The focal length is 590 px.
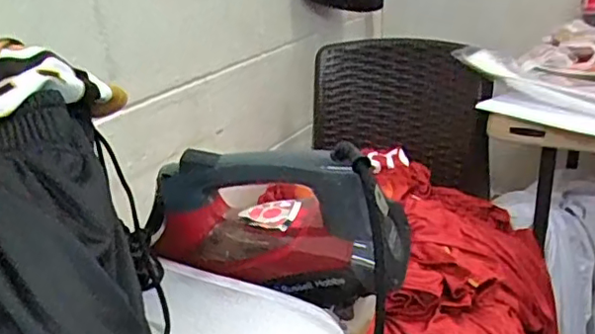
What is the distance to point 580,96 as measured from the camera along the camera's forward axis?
3.449 feet

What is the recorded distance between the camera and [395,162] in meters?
1.140

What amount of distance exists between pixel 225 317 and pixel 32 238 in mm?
214

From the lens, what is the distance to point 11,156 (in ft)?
1.050

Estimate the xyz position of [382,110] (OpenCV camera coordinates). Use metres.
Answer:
(0.177, -0.119, 1.239)

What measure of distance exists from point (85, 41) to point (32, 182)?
55.0cm

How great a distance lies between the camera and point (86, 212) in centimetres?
31.7

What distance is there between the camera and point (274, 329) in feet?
1.497

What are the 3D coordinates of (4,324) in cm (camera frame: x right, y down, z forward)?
(-12.4, 6.7, 25.1)

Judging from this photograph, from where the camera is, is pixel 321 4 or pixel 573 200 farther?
pixel 321 4

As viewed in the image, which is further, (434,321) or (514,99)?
(514,99)

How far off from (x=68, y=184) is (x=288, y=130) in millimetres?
928

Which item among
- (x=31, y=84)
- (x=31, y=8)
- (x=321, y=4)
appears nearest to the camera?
(x=31, y=84)

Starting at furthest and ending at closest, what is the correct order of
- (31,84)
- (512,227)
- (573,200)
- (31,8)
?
(573,200)
(512,227)
(31,8)
(31,84)

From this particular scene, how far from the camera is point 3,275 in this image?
26.4 centimetres

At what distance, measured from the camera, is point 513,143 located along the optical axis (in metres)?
1.011

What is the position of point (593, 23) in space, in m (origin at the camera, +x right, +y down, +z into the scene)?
(0.677, -0.329, 1.351)

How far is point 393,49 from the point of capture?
1225 millimetres

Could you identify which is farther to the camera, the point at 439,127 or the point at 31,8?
the point at 439,127

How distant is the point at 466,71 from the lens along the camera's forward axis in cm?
113.2

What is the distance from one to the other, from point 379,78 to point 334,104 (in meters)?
0.110

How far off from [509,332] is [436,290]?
0.481 ft

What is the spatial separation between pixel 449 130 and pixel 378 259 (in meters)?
0.837
